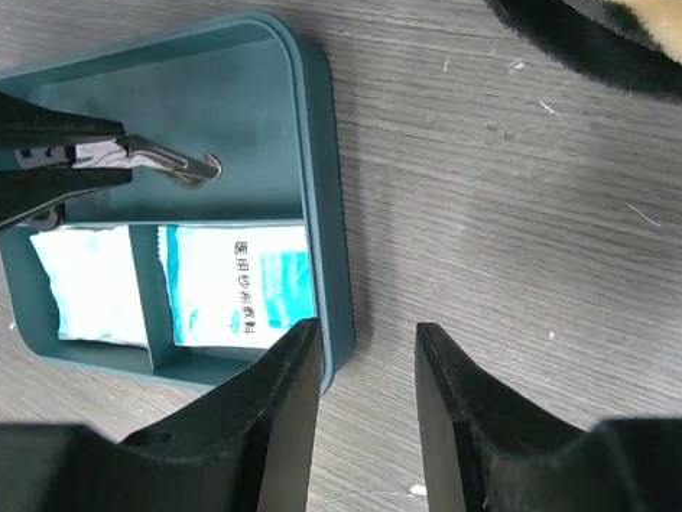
Which way should the end effector shift to line up with the tray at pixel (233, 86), left or right? Reply in plain English.
=> I'd say left.
Distance of the tray from the lens? Reply in plain English.
=> That's 249 mm.
